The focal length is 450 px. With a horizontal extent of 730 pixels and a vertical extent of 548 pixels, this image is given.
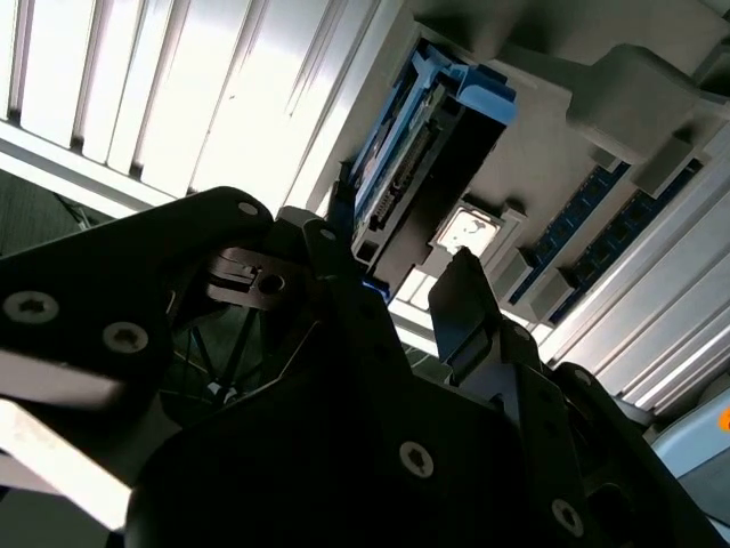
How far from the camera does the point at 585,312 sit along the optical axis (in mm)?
360

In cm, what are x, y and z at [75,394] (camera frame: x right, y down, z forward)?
(-3.9, 1.7, 6.0)

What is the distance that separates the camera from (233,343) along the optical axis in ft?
4.670

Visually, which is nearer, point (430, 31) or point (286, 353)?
point (286, 353)

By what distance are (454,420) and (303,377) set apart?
0.095ft

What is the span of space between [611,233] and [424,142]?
0.223 meters

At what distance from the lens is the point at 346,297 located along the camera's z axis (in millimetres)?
92

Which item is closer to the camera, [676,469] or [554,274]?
[554,274]

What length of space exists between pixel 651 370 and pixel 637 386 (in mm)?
20

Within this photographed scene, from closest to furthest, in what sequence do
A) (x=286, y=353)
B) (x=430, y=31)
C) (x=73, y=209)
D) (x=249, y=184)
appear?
(x=286, y=353) → (x=430, y=31) → (x=249, y=184) → (x=73, y=209)

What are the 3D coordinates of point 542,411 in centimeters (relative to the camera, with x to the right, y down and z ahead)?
(3.5, 2.8, 8.9)

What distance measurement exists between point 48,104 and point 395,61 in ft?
0.728

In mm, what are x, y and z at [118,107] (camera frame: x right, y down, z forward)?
(-157, -105, 286)

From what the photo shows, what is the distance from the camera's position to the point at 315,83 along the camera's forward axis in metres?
0.277

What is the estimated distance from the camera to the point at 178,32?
10.36 inches

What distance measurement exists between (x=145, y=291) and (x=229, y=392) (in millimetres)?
1096

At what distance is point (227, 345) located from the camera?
1.428m

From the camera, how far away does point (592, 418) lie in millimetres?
107

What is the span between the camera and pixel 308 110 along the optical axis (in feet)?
0.936

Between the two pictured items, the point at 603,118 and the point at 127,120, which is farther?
the point at 127,120

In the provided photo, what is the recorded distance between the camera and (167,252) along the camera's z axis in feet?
0.272

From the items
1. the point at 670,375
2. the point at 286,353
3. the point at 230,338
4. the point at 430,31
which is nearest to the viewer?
the point at 286,353

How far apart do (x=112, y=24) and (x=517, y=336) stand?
0.940ft
